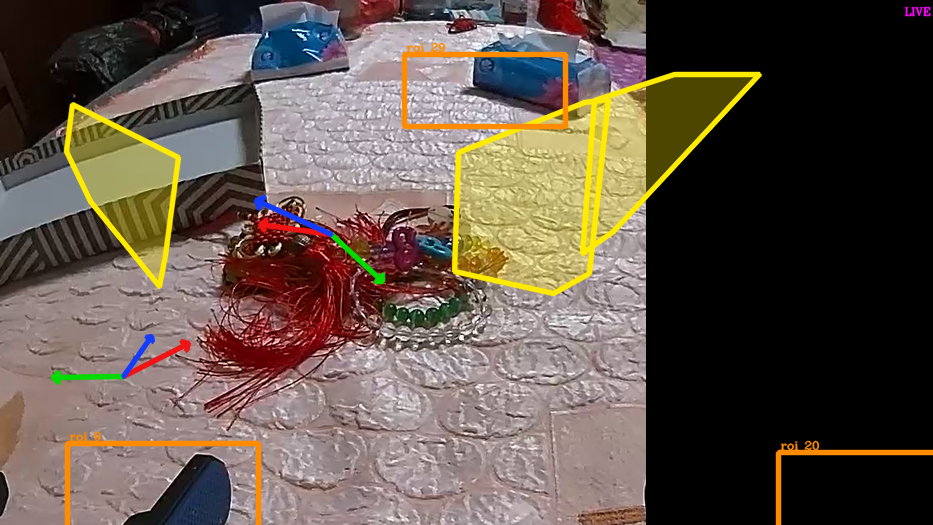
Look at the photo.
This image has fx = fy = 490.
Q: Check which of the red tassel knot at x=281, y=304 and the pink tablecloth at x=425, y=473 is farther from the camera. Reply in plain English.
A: Looking at the red tassel knot at x=281, y=304 and the pink tablecloth at x=425, y=473, the one further back is the red tassel knot.
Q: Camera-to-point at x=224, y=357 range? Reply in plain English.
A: The camera's distance to the point at x=224, y=357 comes out to 9.6 inches.
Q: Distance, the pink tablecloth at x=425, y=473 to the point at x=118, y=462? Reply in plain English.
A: The pink tablecloth at x=425, y=473 and the point at x=118, y=462 sit about 5.4 inches from each other.
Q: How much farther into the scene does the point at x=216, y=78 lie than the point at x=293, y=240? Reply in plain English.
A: Compared with the point at x=293, y=240, the point at x=216, y=78 is farther from the lens by 16.7 inches.
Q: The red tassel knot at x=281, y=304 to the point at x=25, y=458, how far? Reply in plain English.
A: The distance separating the red tassel knot at x=281, y=304 and the point at x=25, y=458 is roughly 6.5 inches.
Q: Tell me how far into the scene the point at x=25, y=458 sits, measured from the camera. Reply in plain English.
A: Along the camera's viewing axis, the point at x=25, y=458 is 8.2 inches out.
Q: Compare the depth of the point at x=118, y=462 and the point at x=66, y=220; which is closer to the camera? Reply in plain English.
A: Between the point at x=118, y=462 and the point at x=66, y=220, the one that comes first in depth is the point at x=118, y=462.
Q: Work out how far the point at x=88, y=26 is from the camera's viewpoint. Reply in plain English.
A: Measured from the camera, the point at x=88, y=26 is 51.9 inches away.
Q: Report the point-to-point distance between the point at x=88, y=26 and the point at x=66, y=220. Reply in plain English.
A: The direct distance between the point at x=88, y=26 and the point at x=66, y=220 works out to 53.7 inches.
